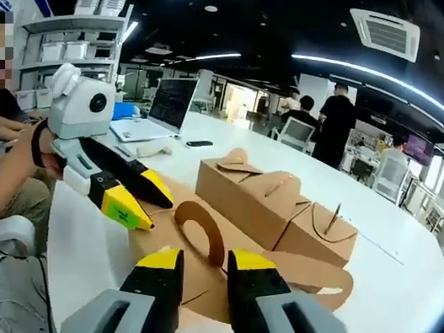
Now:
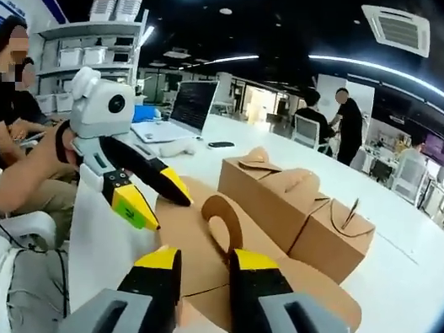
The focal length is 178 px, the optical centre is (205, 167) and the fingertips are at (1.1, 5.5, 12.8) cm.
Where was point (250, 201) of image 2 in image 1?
[228, 205]
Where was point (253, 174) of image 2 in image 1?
[231, 177]
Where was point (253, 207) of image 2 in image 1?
[231, 211]
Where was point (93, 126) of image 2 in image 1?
[73, 126]
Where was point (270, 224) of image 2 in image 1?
[250, 228]
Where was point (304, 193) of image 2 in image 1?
[285, 197]
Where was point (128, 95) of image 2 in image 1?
[110, 94]
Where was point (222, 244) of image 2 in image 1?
[201, 249]
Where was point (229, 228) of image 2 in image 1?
[207, 232]
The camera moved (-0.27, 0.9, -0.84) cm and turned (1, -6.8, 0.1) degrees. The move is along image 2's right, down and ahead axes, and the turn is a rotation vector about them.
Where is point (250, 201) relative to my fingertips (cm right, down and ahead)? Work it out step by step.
Match in image 1: (228, 205)
Lens distortion: small
Without the rotation = (228, 205) rotated by (-1, 6.8, -0.1) degrees = (250, 209)
Disparity in y = 209 - 201 = 8 px, too small to triangulate
Depth by eye: about 27.7 cm
Right of the camera: about 7.3 cm
Down from the camera: about 5.5 cm
From the fingertips = (right, down, depth) - fingertips = (7.3, 5.5, 27.7) - (1.1, 5.5, 12.8) = (6.2, 0.0, 14.9) cm
Between the fingers? no
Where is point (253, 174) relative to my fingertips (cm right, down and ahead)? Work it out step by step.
Match in image 1: (231, 177)
Lens distortion: small
Without the rotation = (231, 177) rotated by (-1, 6.8, -0.1) degrees = (253, 180)
Disparity in y = 180 - 174 = 6 px, too small to triangulate
Depth by eye: about 28.0 cm
Right of the camera: about 7.7 cm
Down from the camera: about 1.2 cm
From the fingertips = (right, down, depth) - fingertips = (7.7, 1.2, 28.0) - (1.1, 5.5, 12.8) = (6.6, -4.3, 15.2) cm
Between the fingers? no
